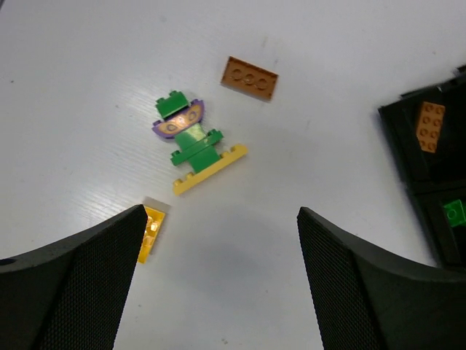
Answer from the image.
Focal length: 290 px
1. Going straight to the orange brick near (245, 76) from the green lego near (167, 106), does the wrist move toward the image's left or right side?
right
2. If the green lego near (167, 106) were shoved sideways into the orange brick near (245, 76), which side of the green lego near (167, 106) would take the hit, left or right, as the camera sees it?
right
